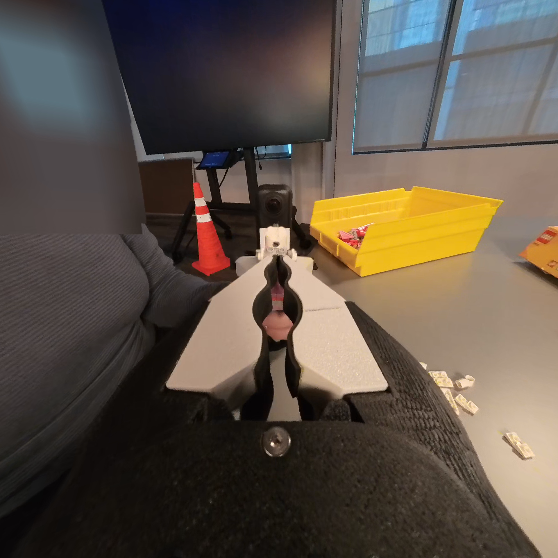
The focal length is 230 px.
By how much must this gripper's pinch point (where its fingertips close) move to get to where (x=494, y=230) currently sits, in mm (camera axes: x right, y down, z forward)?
(520, -102, 411)

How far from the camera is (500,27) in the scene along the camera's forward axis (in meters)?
1.886

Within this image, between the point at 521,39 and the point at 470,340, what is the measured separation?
10.044 ft

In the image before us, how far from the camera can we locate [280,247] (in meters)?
0.162

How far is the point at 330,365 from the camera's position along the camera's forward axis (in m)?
0.071

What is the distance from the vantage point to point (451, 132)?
227.2 centimetres

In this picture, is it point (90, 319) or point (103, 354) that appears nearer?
point (90, 319)

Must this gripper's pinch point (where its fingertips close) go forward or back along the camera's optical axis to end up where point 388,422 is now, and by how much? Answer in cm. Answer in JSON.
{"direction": "back", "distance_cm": 9.6}

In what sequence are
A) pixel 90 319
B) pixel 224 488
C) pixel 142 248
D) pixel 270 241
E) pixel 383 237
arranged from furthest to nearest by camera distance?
pixel 383 237
pixel 142 248
pixel 90 319
pixel 270 241
pixel 224 488

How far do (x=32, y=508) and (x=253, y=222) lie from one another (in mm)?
3158

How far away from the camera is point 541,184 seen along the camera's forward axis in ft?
6.959

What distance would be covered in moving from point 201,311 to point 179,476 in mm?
54

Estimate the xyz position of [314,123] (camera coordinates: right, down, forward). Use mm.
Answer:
(211, -916, 1375)

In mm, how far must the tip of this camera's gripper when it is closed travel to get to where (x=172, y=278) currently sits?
303

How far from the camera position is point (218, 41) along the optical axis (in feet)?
4.585

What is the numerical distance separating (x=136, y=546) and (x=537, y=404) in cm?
31.9

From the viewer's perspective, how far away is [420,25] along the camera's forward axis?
80.78 inches

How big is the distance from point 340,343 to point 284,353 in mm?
222

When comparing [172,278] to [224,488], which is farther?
[172,278]

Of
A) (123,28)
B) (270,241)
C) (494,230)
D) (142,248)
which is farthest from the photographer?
(123,28)

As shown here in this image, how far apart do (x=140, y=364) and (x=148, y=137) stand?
249.4 centimetres

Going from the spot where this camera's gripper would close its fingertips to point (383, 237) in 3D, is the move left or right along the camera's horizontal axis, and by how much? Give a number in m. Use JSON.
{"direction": "right", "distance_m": 0.175}

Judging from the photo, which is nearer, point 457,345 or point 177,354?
point 177,354

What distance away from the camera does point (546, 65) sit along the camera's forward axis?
187.6 cm

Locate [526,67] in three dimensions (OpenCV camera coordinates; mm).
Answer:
(2033, -1735, 1923)

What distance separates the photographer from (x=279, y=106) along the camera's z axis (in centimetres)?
141.7

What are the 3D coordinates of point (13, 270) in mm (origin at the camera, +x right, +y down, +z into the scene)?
(-227, -7, 200)
